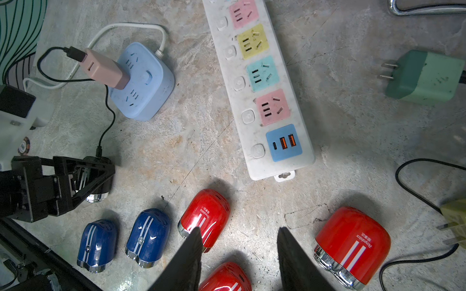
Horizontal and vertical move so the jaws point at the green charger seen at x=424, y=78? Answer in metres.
Right 0.185 m, up 0.070 m.
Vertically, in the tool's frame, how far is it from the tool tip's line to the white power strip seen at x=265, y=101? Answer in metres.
Up 0.042 m.
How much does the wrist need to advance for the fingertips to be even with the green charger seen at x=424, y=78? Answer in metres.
0.112 m.
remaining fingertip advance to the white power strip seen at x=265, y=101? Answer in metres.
0.137 m.
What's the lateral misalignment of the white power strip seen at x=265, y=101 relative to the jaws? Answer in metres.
Right 0.033 m.
